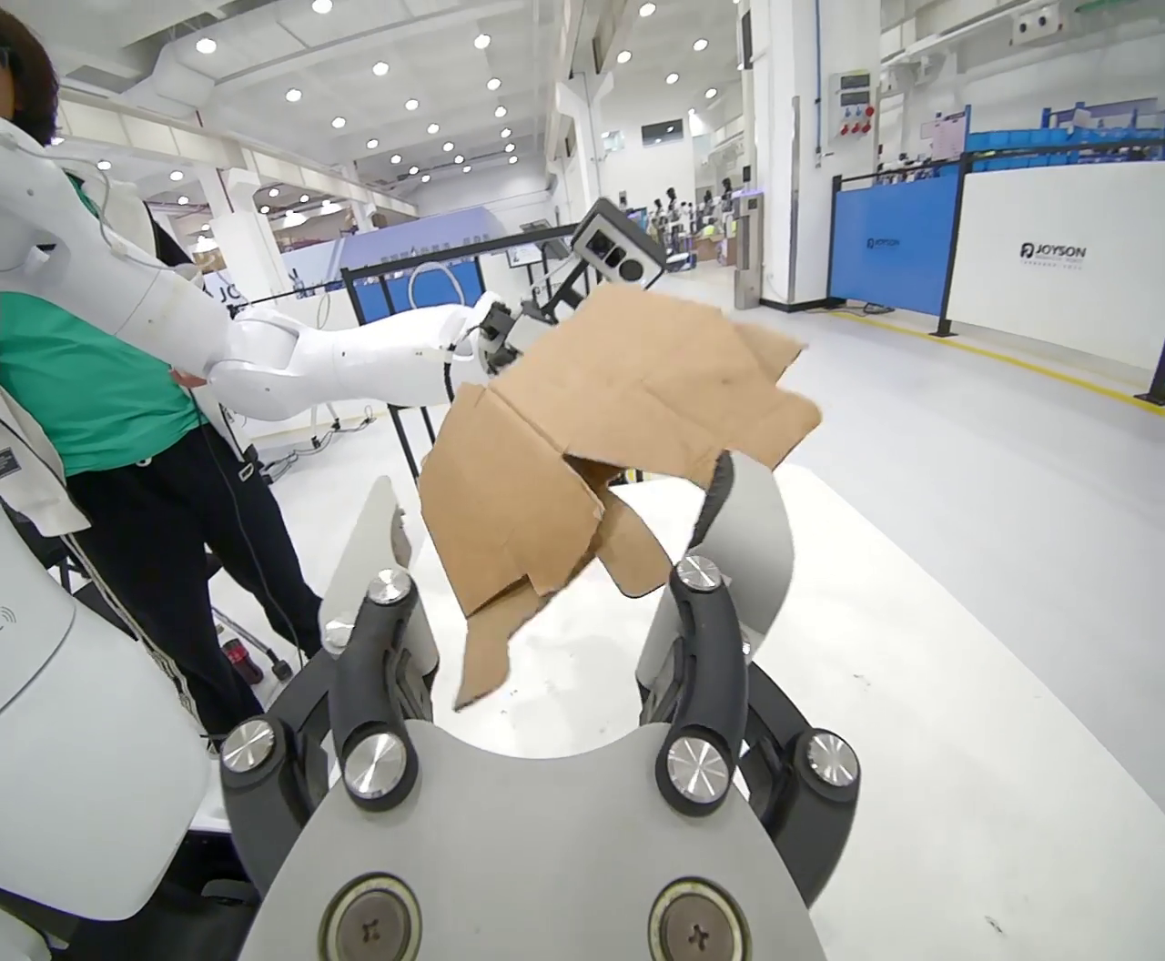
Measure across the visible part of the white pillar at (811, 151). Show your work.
True span ~ 101.6 cm
Opposite edges: (756, 151), (876, 151)
Span in pixels = 876 - 756 = 120 px
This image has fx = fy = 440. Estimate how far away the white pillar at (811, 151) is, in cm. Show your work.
Depth = focal length * true span / span in pixels = 440 * 101.6 / 120 = 372.5 cm
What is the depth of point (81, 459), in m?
0.682
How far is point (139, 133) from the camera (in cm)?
367.6
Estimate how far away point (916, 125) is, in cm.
347.5
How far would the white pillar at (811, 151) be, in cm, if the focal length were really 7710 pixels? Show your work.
Depth = focal length * true span / span in pixels = 7710 * 101.6 / 120 = 6527.8 cm
